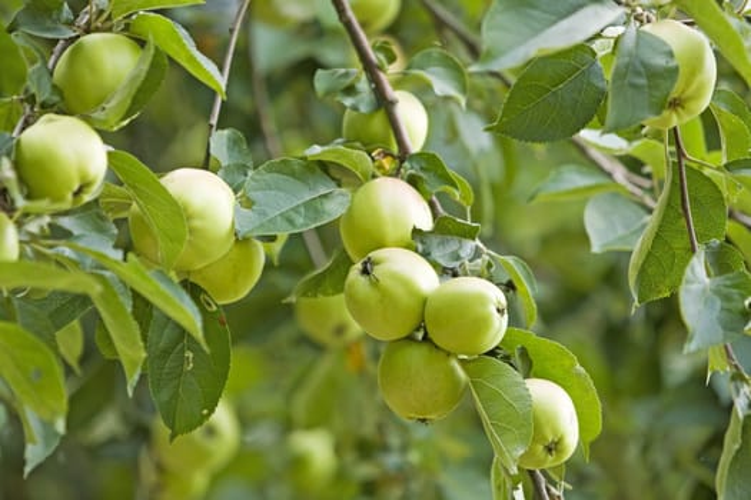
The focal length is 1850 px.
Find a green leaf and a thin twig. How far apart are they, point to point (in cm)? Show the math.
Green leaf: at (188, 367), depth ≈ 100.6 cm
Thin twig: at (684, 190), depth ≈ 98.6 cm
Gap in the image plane ≈ 28.3 cm
Depth gap = 100.6 - 98.6 = 2.0 cm
Total distance = √(gap in the image plane² + depth gap²) = √(28.3² + 2.0²) = 28.4 cm
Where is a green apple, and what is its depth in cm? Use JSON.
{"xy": [688, 73], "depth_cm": 92.0}
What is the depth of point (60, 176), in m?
0.861
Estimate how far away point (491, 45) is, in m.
0.873
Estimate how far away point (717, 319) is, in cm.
91.1
